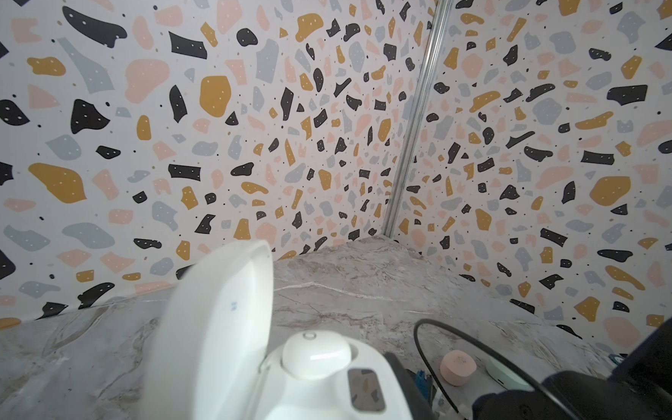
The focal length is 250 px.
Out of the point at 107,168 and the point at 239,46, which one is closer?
the point at 107,168

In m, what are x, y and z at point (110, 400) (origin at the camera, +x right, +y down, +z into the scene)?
(-0.260, 0.205, 0.267)

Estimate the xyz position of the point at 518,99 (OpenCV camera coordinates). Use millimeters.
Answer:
(469, -263, 692)

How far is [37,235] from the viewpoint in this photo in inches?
13.28

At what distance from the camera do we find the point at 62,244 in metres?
0.36

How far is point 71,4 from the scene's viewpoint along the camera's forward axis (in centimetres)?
30.6

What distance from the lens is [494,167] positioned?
2.410 feet

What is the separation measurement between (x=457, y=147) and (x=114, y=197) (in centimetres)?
83.9

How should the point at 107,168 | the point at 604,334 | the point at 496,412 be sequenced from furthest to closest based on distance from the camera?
the point at 604,334
the point at 107,168
the point at 496,412

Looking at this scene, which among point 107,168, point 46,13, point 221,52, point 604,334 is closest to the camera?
point 46,13

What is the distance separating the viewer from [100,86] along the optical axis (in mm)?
341

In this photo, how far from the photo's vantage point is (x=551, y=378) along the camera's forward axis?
4.85 inches

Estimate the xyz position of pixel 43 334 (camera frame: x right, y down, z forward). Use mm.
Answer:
(-405, 160, 323)

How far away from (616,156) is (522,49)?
1.038 feet

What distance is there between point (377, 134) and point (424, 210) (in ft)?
0.97

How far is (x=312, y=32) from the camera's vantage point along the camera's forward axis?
0.54m

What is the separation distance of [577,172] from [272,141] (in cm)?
70.4

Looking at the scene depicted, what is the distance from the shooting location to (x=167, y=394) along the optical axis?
54 mm

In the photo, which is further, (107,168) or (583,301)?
(583,301)

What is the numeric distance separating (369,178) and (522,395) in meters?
0.71

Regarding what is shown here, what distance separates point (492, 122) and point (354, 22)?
44.6 cm

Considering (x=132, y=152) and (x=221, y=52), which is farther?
(x=221, y=52)

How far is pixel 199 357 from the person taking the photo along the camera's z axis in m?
0.06
